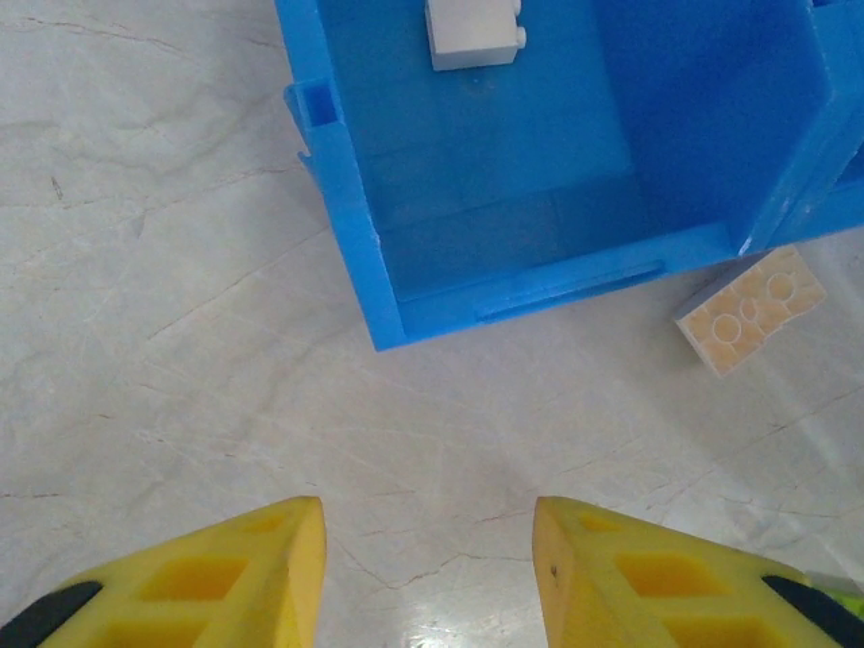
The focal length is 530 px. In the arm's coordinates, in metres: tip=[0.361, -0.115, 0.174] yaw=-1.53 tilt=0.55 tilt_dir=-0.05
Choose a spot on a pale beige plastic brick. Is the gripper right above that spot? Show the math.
Pale beige plastic brick: pixel (733, 316)
Spot straight below the gripper: (406, 433)
Error right in the picture ≈ 0.144 m
Error up in the picture ≈ 0.052 m
Picture right, in the arm's axes = (cos(yaw), sin(yaw)) = (cos(-1.53), sin(-1.53)) = (0.041, -0.999)
Picture up, in the arm's axes = (-sin(yaw), cos(yaw)) = (0.999, 0.041)
Move = error right × picture right + error up × picture up = 0.144 × (0.041, -0.999) + 0.052 × (0.999, 0.041) = (0.058, -0.142) m
Goal = tip + move = (0.361, -0.115) + (0.058, -0.142) = (0.419, -0.257) m
Length of the move = √(0.058² + (-0.142)²) = 0.153 m
Lined up (within 0.02 m)? 0.153 ≥ 0.02, so no
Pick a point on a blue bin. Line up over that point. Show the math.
Blue bin: pixel (658, 138)
Spot straight below the gripper: (406, 433)
Error right in the picture ≈ 0.108 m
Error up in the picture ≈ 0.129 m
Picture right, in the arm's axes = (cos(yaw), sin(yaw)) = (cos(-1.53), sin(-1.53)) = (0.041, -0.999)
Picture up, in the arm's axes = (-sin(yaw), cos(yaw)) = (0.999, 0.041)
Move = error right × picture right + error up × picture up = 0.108 × (0.041, -0.999) + 0.129 × (0.999, 0.041) = (0.133, -0.103) m
Goal = tip + move = (0.361, -0.115) + (0.133, -0.103) = (0.494, -0.218) m
Length of the move = √(0.133² + (-0.103)²) = 0.168 m
Lined up before moving (within 0.02 m)? 0.168 ≥ 0.02, so no
